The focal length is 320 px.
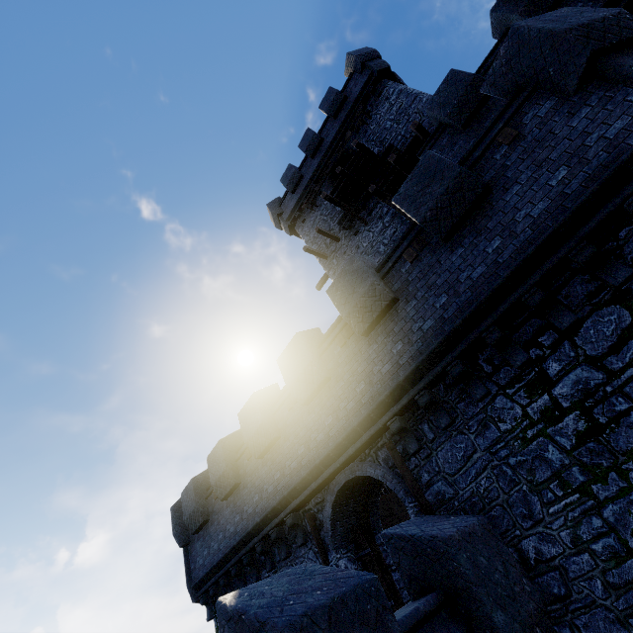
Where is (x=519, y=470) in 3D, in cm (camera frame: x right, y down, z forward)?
(370, 280, 575)

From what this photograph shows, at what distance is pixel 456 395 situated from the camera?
6844mm

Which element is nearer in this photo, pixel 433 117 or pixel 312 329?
pixel 312 329

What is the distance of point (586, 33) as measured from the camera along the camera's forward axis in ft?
17.7

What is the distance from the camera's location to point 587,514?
499cm

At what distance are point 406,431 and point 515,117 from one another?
7.11 meters

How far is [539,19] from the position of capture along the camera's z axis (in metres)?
6.07

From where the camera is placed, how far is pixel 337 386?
888 centimetres

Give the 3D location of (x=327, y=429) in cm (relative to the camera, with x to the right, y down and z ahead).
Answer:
(32, 317, 887)

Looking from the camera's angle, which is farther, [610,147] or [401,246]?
[401,246]

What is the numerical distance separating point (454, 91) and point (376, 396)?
10.1 metres

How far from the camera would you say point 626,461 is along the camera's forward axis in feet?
15.6

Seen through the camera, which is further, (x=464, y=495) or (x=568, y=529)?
(x=464, y=495)

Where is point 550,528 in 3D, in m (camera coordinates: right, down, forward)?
(3.91, 3.55, 5.29)

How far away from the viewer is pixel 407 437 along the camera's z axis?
740 cm

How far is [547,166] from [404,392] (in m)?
5.28

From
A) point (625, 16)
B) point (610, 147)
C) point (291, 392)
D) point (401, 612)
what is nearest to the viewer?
point (401, 612)

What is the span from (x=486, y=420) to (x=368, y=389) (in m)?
2.71

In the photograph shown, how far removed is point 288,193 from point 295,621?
22.3 metres

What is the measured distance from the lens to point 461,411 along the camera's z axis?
264 inches

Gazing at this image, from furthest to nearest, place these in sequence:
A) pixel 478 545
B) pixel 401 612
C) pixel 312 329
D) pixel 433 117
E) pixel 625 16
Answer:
1. pixel 433 117
2. pixel 312 329
3. pixel 625 16
4. pixel 478 545
5. pixel 401 612

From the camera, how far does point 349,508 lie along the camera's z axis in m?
9.24

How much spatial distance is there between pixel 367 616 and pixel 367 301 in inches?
235
